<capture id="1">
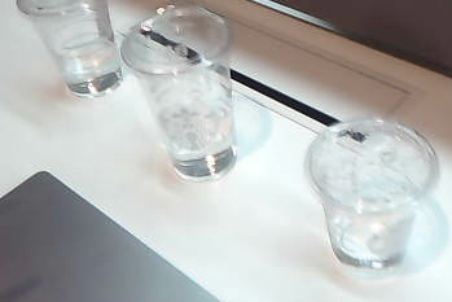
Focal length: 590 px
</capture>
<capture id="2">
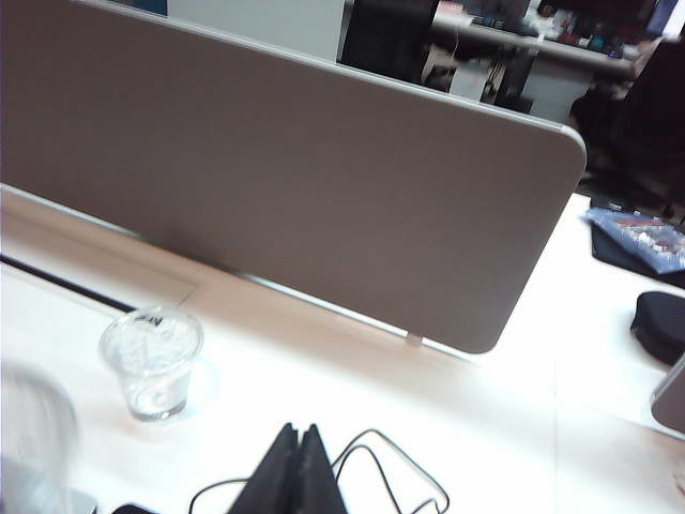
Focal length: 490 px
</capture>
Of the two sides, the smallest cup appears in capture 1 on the right.
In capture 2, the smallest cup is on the left.
